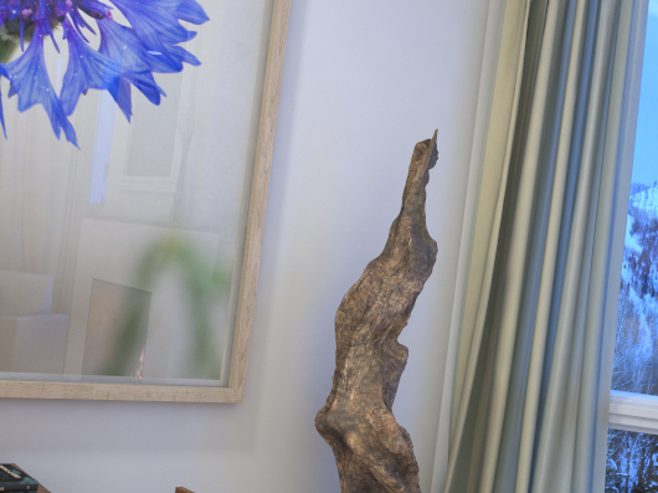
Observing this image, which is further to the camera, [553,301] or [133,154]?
[553,301]

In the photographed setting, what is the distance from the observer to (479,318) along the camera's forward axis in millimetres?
2676

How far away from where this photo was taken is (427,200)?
271 centimetres

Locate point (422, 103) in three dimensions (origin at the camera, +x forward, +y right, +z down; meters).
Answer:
(2.69, 0.23, -0.35)

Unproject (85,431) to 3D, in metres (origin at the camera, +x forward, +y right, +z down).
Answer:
(2.30, -0.50, 0.38)

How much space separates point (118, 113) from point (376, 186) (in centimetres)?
65

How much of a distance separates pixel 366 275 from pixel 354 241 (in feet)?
0.65

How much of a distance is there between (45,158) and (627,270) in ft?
4.73

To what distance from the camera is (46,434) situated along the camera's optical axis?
2.26m

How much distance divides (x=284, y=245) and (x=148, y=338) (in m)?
0.38

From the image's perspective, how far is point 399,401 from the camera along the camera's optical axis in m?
2.71

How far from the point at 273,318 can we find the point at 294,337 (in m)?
0.07

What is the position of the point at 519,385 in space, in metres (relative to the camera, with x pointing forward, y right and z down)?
(2.70, 0.47, 0.35)

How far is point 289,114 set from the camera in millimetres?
2504

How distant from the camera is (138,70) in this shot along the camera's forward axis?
2.31 m

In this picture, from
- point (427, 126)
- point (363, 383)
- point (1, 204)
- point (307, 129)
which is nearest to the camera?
point (1, 204)

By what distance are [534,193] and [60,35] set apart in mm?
1158

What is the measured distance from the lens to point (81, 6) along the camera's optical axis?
224cm

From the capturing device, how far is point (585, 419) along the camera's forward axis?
261 centimetres

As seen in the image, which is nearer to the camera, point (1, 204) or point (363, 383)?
point (1, 204)

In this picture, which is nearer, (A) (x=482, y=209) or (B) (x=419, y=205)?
(B) (x=419, y=205)

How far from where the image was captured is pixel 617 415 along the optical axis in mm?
2686

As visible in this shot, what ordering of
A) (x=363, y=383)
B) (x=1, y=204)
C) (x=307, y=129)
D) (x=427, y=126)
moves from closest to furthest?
(x=1, y=204), (x=363, y=383), (x=307, y=129), (x=427, y=126)
